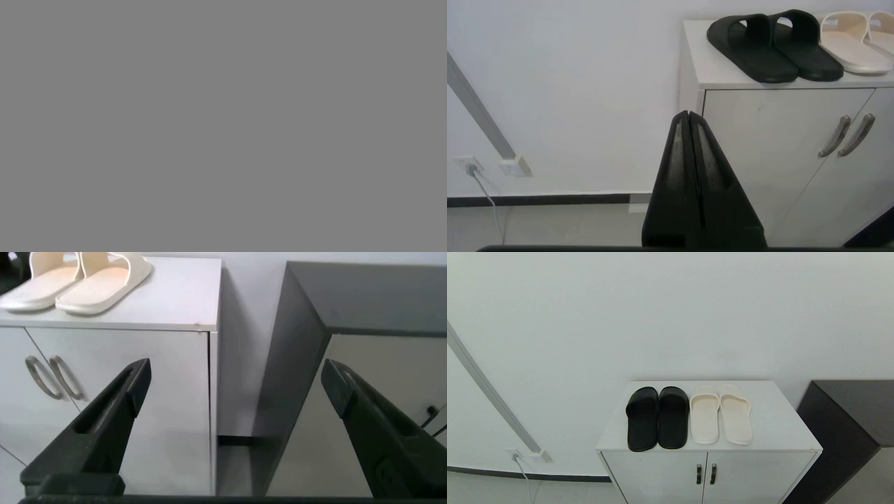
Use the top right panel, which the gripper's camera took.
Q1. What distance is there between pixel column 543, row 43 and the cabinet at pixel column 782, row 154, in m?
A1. Approximately 0.453 metres.

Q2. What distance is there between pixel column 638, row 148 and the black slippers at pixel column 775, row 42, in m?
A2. Approximately 0.423 metres.

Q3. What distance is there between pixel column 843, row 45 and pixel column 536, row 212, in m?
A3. Approximately 0.887 metres.

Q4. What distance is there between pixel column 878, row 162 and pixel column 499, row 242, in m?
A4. Approximately 0.950 metres.

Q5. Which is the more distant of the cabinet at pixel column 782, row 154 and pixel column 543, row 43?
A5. Pixel column 543, row 43 is more distant.

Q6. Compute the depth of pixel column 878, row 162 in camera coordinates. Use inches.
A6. The camera is 14.1 inches from pixel column 878, row 162.

